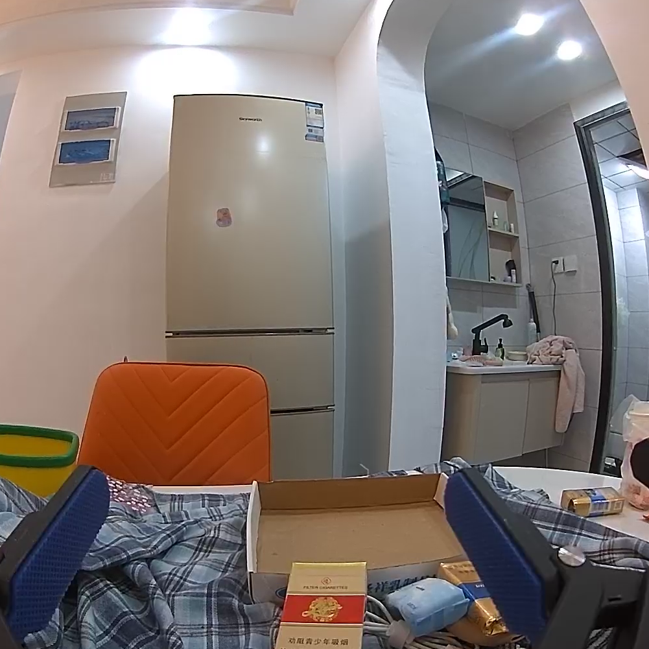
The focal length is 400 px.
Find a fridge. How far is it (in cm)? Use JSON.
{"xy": [248, 196], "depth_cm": 117.1}
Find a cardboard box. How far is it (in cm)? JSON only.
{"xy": [324, 609], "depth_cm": 22.3}
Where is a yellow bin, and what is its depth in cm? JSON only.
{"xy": [32, 457], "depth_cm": 39.0}
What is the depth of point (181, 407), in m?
0.663
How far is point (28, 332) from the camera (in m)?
1.505
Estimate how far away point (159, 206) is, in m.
1.593
